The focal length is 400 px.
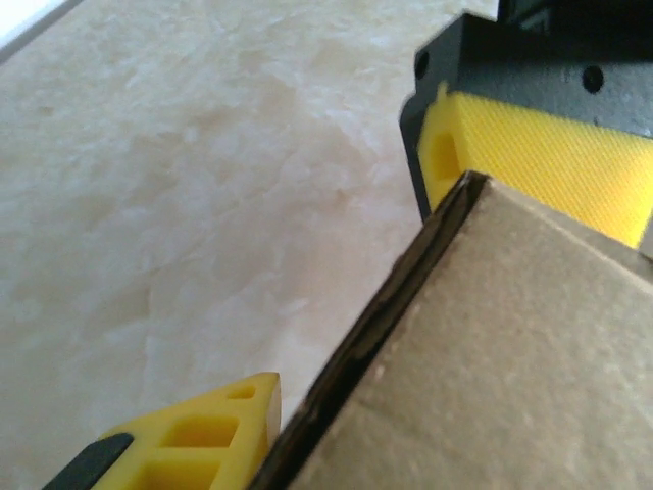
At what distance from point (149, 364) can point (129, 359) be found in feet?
0.039

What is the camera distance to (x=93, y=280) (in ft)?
0.791

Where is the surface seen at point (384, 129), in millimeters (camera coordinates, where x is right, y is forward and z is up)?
(50, 311, 92)

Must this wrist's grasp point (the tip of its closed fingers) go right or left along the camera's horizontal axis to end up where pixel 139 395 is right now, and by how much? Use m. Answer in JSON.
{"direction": "left", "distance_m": 0.093}

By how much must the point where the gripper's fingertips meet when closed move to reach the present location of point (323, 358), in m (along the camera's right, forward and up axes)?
(0.001, 0.120, -0.025)

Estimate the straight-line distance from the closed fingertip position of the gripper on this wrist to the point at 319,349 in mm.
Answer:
124

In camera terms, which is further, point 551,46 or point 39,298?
point 39,298

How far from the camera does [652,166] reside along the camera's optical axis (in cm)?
8.9

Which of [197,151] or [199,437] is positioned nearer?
[199,437]

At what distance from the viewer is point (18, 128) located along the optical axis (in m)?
0.317

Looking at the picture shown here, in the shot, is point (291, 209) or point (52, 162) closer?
point (291, 209)

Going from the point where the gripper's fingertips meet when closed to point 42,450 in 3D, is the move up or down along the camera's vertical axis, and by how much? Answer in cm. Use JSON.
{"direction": "down", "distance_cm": 6.3}

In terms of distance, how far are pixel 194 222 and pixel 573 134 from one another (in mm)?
225

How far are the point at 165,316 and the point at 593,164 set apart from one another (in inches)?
8.34

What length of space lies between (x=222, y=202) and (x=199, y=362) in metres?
0.110

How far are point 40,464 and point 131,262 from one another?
0.112 metres

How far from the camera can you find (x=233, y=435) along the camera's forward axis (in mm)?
65

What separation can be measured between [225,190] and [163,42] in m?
0.205

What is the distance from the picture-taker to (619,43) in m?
0.087

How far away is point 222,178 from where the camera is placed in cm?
28.5

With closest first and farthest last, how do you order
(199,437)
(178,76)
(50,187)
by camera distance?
(199,437), (50,187), (178,76)

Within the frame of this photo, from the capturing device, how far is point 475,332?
54mm

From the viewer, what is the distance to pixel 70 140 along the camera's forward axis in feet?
1.010

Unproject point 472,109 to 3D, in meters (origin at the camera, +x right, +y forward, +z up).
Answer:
(0.030, 0.079, 0.027)

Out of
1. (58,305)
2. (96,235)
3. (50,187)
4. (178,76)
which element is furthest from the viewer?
(178,76)

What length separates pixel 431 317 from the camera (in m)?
0.054

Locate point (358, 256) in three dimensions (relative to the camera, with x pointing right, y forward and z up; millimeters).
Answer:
(24, 248, -5)
